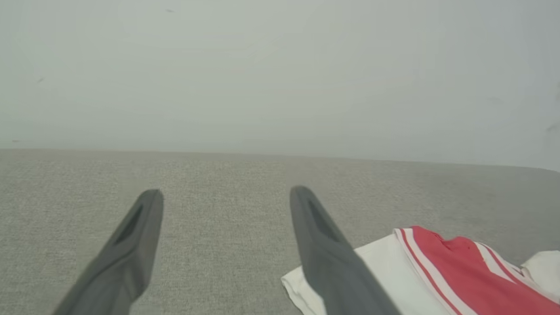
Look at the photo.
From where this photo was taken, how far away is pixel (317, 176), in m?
~0.410 m

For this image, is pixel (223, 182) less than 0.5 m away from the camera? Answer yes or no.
yes

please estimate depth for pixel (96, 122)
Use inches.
~20.6 in

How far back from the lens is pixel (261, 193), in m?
~0.349 m

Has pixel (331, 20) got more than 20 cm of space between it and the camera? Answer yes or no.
yes

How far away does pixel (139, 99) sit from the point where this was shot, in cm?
~52.5 cm

